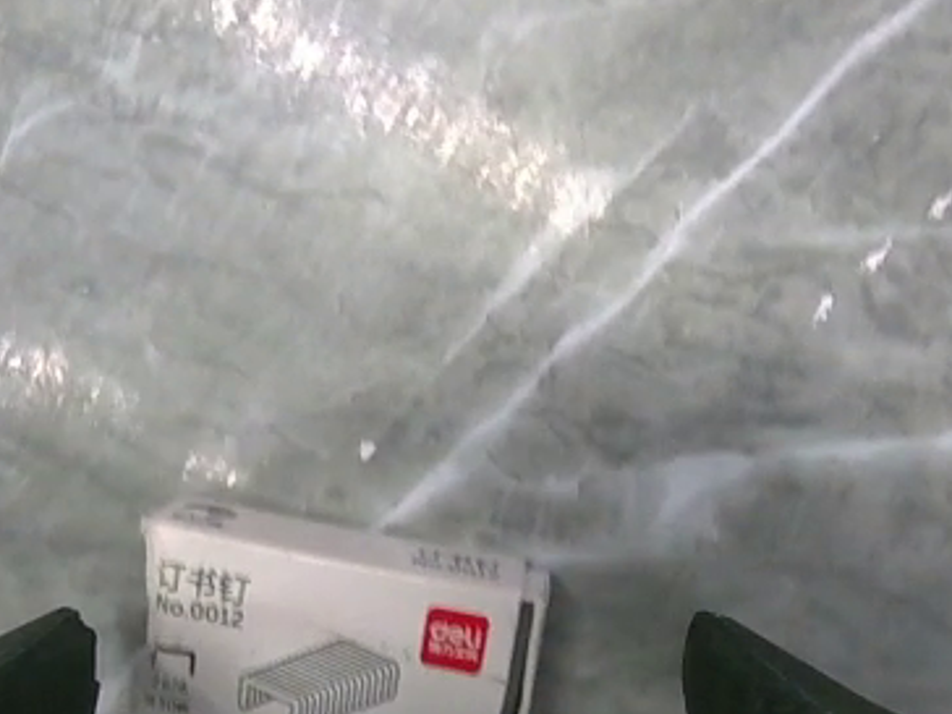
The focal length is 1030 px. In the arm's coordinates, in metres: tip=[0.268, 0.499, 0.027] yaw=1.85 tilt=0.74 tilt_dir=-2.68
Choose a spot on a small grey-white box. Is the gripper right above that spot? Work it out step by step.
Small grey-white box: at (341, 647)
Spot straight below the gripper: (385, 634)
Offset right in the picture ≈ -0.004 m
Offset up in the picture ≈ 0.000 m
Picture right, in the arm's axes = (cos(yaw), sin(yaw)) = (cos(1.85), sin(1.85)) = (-0.276, 0.961)
Picture up, in the arm's axes = (-sin(yaw), cos(yaw)) = (-0.961, -0.276)
Move = offset right × picture right + offset up × picture up = -0.004 × (-0.276, 0.961) + 0.000 × (-0.961, -0.276) = (0.001, -0.004) m
Target = tip + move = (0.268, 0.499) + (0.001, -0.004) = (0.269, 0.495) m
Distance to move = √(0.001² + (-0.004)²) = 0.004 m
Lined up (within 0.02 m)? 0.004 < 0.02, so yes
